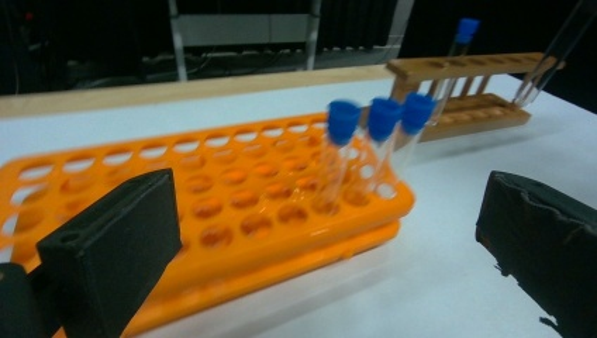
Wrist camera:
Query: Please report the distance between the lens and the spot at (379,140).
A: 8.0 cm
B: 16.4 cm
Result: B
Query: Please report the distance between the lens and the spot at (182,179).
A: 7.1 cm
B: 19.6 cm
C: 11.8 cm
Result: B
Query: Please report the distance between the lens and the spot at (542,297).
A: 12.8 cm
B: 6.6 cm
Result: B
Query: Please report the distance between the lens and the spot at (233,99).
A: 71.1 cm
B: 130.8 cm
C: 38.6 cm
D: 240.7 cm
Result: C
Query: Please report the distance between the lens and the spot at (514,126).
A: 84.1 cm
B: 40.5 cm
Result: B
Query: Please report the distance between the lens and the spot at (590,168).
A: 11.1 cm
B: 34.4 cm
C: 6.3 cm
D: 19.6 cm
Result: B
